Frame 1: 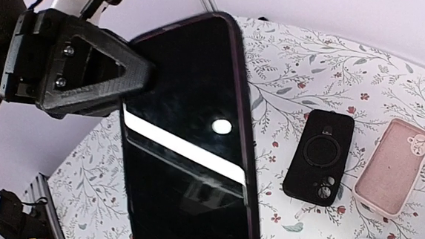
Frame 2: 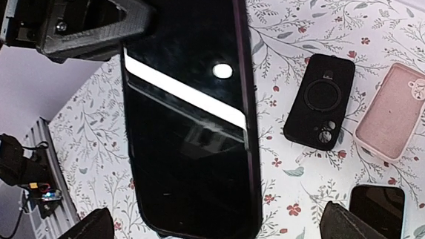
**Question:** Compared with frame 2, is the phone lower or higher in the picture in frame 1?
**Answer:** lower

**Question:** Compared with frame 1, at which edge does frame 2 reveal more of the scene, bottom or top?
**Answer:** bottom

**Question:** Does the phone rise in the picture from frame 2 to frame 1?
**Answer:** no

